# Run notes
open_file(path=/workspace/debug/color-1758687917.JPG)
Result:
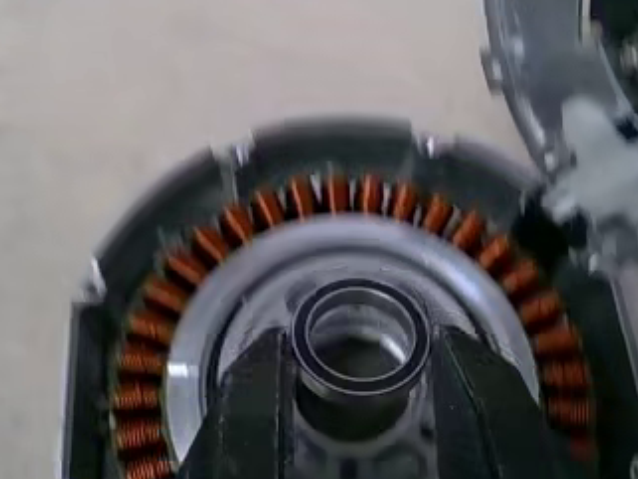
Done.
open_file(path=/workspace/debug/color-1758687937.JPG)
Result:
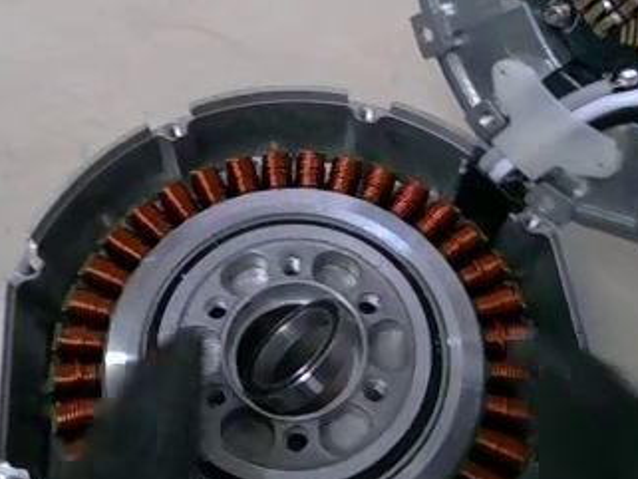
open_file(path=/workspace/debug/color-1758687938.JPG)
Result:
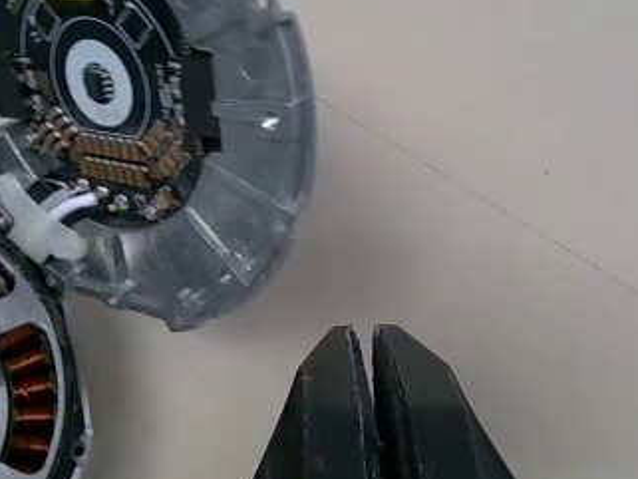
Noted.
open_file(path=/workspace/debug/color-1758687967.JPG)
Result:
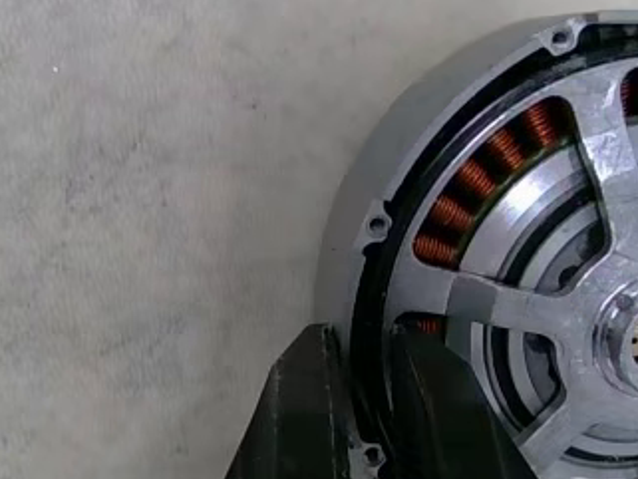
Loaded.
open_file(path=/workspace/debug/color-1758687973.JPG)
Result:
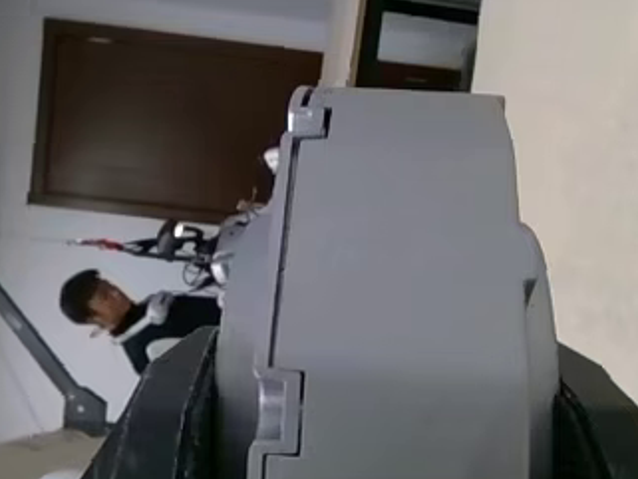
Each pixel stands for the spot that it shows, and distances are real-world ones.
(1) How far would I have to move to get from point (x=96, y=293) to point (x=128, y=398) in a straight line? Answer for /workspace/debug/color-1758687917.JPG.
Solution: 0.7 inches
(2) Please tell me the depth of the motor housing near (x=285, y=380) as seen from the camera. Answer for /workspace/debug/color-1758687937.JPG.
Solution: 4.4 inches
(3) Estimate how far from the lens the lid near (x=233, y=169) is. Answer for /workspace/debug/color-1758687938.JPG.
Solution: 4.5 inches
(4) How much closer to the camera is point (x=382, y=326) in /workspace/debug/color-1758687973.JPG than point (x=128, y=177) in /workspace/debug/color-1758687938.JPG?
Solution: 2.2 inches
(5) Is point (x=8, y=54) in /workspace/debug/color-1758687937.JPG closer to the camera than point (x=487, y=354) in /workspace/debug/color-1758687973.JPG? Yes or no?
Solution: no
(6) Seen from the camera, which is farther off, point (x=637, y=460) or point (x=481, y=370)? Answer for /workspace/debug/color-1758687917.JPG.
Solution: point (x=637, y=460)
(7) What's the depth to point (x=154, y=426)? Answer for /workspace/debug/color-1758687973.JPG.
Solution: 2.8 inches
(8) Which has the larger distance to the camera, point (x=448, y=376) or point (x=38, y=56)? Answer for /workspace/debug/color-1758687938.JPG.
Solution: point (x=38, y=56)
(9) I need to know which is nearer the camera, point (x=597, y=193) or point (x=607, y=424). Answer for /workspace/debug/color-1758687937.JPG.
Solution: point (x=607, y=424)
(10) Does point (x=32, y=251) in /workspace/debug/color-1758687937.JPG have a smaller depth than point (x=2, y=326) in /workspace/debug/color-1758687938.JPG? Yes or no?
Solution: yes
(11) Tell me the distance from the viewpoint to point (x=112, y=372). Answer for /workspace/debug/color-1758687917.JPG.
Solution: 4.6 inches
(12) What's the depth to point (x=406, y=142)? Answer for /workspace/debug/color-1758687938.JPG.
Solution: 8.9 inches
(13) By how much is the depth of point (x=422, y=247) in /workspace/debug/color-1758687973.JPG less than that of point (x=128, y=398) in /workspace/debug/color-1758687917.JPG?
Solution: 1.3 inches
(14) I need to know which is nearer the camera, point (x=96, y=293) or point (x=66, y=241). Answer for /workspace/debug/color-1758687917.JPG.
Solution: point (x=96, y=293)
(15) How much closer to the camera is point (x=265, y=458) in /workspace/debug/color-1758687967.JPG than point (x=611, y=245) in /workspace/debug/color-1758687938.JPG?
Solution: 5.9 inches
